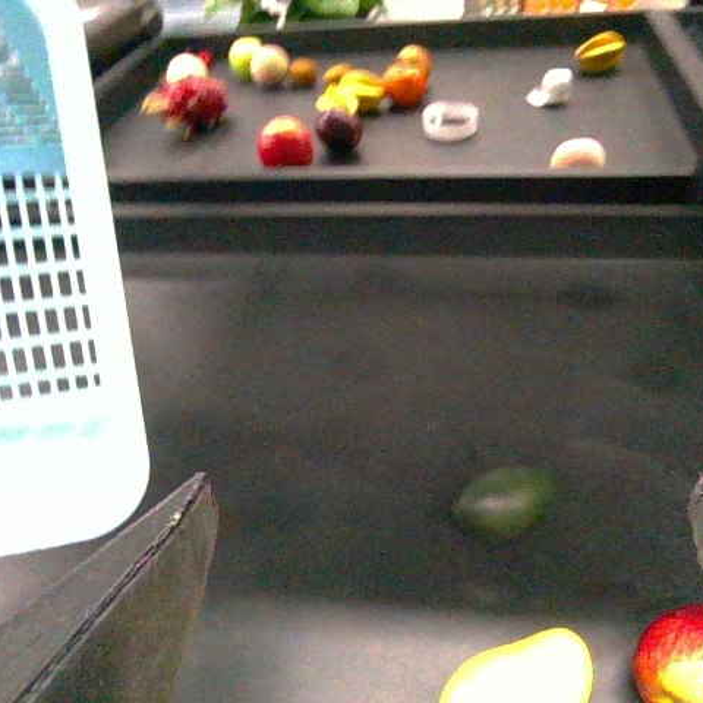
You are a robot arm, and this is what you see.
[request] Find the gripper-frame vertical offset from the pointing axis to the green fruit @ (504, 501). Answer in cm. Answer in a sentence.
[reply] The TCP, moving up or down in the end effector's frame to center on the green fruit @ (504, 501), needs to go 27.4cm down.
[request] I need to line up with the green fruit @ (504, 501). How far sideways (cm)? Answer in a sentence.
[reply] The arm's lateral step to align the jaws with the green fruit @ (504, 501) is 8.3cm right.
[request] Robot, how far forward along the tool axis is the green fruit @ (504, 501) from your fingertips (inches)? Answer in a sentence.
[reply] Ignoring sideways offset, the green fruit @ (504, 501) is ahead of the fingertips along the gripper's pointing direction by 11.2in.
